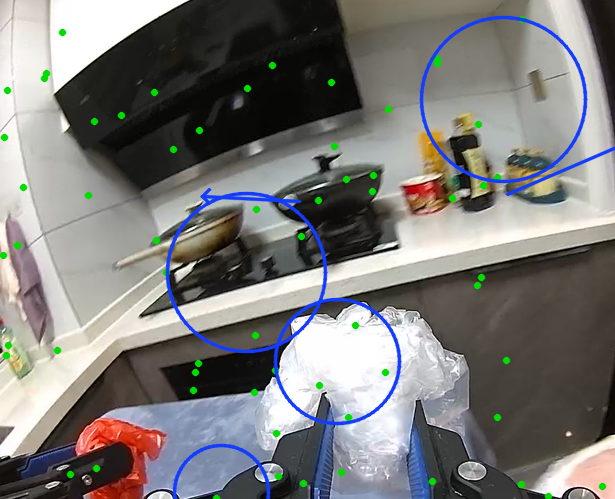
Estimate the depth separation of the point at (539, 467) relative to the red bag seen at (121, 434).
about 64.8 centimetres
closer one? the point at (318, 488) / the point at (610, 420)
the point at (318, 488)
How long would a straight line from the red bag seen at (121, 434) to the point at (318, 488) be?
about 15.4 centimetres
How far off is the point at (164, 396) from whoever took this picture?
about 94.1 centimetres
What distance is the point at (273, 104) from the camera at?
about 112.0 centimetres
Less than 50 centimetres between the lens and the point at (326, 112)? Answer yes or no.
no
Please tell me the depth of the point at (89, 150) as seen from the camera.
about 110.4 centimetres
